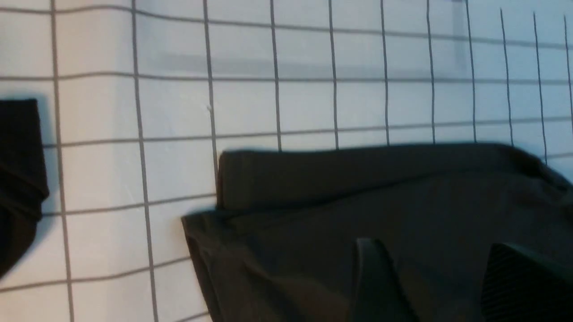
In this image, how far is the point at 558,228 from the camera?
395 millimetres

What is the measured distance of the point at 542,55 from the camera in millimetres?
403

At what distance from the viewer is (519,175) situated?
37.2cm

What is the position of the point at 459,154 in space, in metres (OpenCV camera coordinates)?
(0.147, -0.010, 0.347)

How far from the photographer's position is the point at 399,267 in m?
0.320

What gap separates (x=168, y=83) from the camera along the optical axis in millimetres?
236

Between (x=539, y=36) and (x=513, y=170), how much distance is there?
143mm

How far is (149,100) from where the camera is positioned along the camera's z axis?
0.755 ft

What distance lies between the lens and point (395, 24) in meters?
0.328

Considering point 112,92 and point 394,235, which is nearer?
point 112,92

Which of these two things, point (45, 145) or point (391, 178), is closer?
point (45, 145)

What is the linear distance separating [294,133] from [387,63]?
104 millimetres

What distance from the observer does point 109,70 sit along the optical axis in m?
0.222

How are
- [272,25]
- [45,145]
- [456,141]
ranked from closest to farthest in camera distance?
[45,145]
[272,25]
[456,141]

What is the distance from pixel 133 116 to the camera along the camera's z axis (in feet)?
0.743

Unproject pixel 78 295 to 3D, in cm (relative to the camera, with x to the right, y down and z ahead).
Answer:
(-11.3, 7.0, 21.9)

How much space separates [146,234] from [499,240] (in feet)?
0.981

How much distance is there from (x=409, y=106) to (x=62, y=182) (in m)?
0.256

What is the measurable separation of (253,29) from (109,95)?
10.4 cm

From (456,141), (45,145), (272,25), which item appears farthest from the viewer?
(456,141)

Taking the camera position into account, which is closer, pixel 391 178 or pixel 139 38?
pixel 139 38

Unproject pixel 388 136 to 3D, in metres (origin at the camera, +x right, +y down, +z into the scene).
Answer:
(0.081, -0.024, 0.323)

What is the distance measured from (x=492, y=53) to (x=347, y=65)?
15.9cm
